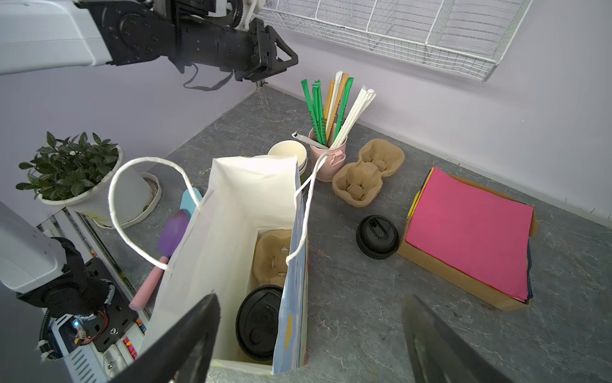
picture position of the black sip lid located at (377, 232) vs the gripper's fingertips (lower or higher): higher
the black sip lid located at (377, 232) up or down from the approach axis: down
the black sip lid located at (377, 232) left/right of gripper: right
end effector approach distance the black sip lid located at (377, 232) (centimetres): 30.9
